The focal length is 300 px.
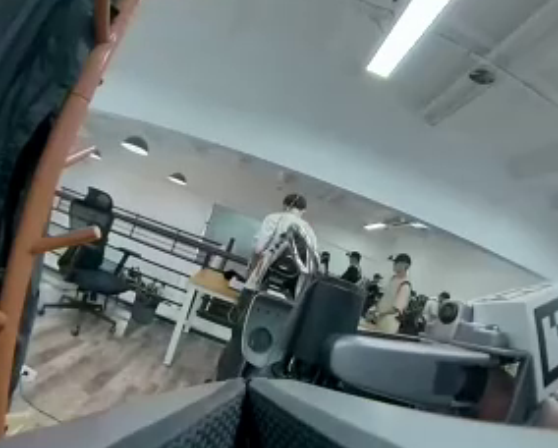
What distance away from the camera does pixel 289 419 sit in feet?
0.248

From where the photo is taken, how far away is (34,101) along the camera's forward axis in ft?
0.878

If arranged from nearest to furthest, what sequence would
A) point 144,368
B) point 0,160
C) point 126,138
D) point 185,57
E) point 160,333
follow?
1. point 0,160
2. point 144,368
3. point 160,333
4. point 185,57
5. point 126,138

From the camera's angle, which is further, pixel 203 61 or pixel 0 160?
pixel 203 61

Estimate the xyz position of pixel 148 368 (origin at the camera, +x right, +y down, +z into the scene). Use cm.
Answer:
(-97.4, 110.5, 196.5)

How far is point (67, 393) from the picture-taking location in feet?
4.100

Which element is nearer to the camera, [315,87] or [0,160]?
[0,160]

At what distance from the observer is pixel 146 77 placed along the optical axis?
10.362 feet

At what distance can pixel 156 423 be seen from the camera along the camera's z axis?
0.208ft

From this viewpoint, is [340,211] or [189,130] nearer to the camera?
[189,130]

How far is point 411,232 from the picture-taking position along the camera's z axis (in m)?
4.229

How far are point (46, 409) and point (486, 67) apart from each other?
143.36 inches

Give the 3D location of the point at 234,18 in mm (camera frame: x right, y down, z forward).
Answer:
(-451, -2373, 3024)

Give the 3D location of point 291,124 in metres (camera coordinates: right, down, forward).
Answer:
(0.157, -1.130, 3.314)

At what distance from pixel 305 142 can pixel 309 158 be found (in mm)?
185

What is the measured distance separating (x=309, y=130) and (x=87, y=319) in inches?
119.51

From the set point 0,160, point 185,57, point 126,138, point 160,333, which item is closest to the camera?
point 0,160

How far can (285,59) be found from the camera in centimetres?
323.9

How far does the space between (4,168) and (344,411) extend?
394 mm

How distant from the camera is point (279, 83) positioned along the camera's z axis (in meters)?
3.261

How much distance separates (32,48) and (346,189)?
3301 mm

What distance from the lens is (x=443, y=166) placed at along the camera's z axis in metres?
3.485

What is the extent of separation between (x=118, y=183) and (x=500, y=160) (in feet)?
17.590
